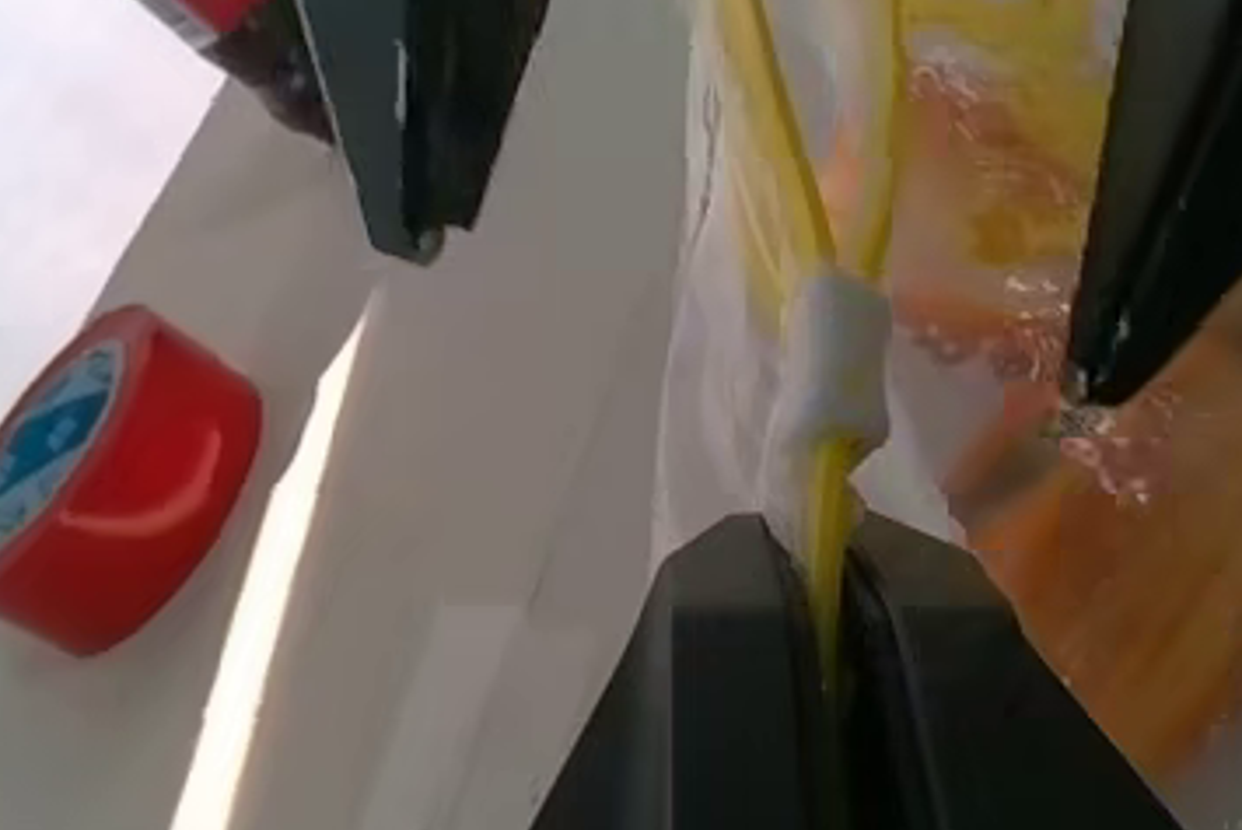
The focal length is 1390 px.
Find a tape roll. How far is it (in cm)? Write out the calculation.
Location: (103, 488)
Edge pixels: (21, 627), (192, 342)
Apparent span = sqrt((192 - 21)^2 + (627 - 342)^2) = 332 px
Actual span ≈ 10.6 cm
Depth = focal length * actual span / apparent span = 1390 * 10.6 / 332 = 44.4 cm
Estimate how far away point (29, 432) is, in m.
0.486
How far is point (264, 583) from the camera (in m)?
0.404
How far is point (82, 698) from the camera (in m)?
0.443
